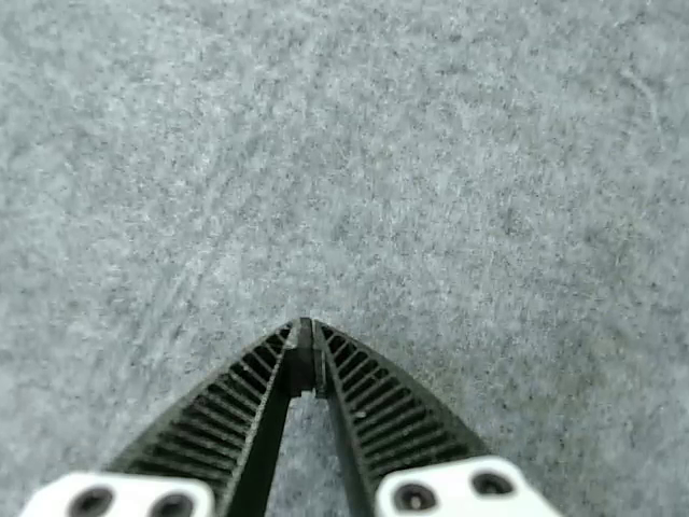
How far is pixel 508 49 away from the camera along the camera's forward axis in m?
0.170

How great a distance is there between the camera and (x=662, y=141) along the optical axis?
0.534 ft

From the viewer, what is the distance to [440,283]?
0.150 m

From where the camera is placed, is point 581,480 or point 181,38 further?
point 181,38

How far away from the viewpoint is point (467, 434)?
0.282 ft

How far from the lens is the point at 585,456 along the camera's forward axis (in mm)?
140

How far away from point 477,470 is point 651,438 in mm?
99

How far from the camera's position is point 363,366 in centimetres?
10.8

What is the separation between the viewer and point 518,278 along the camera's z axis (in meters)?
0.152

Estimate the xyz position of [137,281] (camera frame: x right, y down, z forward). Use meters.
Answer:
(-0.059, 0.009, 0.149)

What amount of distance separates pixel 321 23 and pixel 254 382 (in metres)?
0.126

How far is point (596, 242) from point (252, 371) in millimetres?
115

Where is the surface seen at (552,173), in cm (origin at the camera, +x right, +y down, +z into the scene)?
(7.2, -2.6, 16.0)

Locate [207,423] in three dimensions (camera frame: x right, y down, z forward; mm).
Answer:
(-23, 32, 93)

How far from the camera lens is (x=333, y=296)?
0.149m

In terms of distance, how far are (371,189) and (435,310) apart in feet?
0.142

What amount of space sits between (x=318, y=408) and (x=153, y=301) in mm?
59

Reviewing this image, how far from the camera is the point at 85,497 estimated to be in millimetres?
71

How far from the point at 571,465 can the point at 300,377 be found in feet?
0.276
